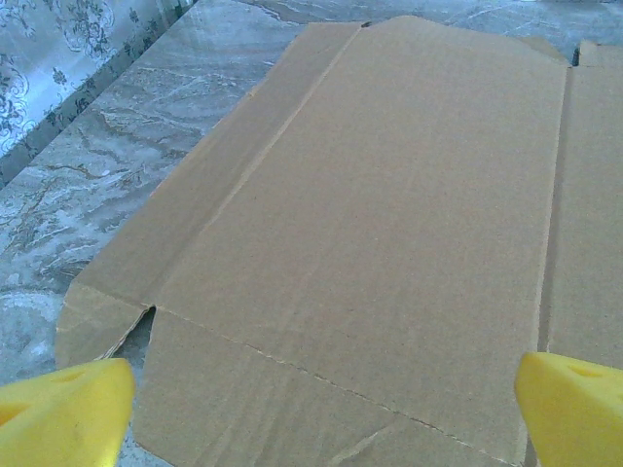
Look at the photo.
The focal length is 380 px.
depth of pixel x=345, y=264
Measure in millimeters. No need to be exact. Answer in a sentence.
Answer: Pixel x=345, y=264 lies at roughly 186 mm from the camera.
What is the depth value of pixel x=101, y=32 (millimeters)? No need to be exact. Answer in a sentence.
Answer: Judging by eye, pixel x=101, y=32 is 339 mm from the camera.
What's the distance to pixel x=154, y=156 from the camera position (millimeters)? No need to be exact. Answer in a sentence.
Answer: Judging by eye, pixel x=154, y=156 is 248 mm from the camera.
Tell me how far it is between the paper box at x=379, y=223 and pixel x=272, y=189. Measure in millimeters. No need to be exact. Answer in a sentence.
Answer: A straight line from the paper box at x=379, y=223 to pixel x=272, y=189 would be 65 mm long.
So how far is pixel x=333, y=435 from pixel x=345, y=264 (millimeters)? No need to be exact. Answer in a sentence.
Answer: The Euclidean distance from pixel x=333, y=435 to pixel x=345, y=264 measures 76 mm.
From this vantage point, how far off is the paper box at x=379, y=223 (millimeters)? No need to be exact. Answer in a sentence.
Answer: Judging by eye, the paper box at x=379, y=223 is 200 mm from the camera.
